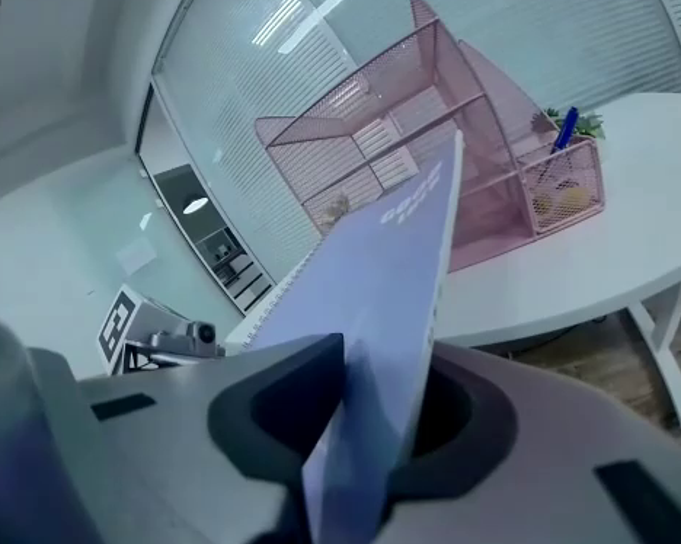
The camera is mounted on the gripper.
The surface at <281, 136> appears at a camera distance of 9 in.
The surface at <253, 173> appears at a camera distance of 38 in.
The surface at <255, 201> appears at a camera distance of 43 in.
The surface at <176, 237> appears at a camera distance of 71 in.
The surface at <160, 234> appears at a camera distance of 68 in.
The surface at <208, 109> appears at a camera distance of 34 in.
